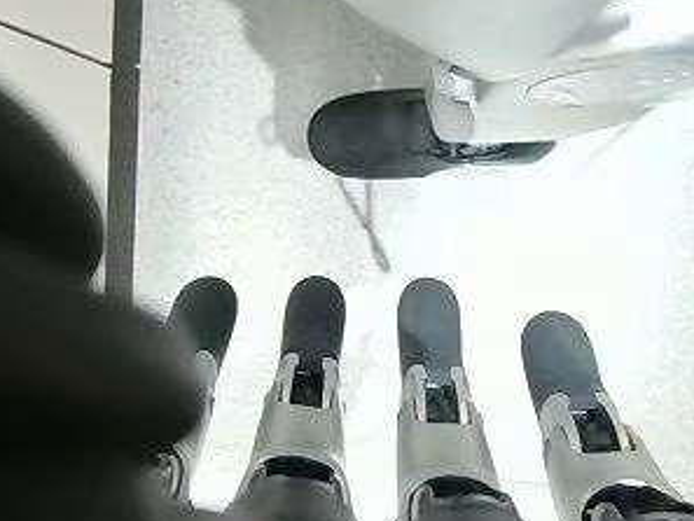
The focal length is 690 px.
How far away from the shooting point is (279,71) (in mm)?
576

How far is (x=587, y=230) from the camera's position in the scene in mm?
549

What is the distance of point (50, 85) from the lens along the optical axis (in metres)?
0.425

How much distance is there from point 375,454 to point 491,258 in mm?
194

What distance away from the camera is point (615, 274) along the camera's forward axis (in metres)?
0.546

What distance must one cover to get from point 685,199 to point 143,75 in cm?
43.8

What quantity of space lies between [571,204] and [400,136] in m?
0.144

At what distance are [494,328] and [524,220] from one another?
0.089 meters

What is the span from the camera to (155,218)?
58.6cm

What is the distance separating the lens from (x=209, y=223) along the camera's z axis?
58.5cm

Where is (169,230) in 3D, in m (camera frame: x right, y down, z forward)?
(-0.152, -0.026, 0.586)

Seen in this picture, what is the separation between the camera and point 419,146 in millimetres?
522

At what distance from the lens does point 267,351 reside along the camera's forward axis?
0.591 m

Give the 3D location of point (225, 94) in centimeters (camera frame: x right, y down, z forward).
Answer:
(-10.1, -13.8, 58.0)

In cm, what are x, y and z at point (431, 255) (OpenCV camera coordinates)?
(6.9, -0.3, 57.0)

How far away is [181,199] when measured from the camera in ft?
1.919

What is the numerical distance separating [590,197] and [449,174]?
0.107m

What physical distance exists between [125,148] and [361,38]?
210 mm
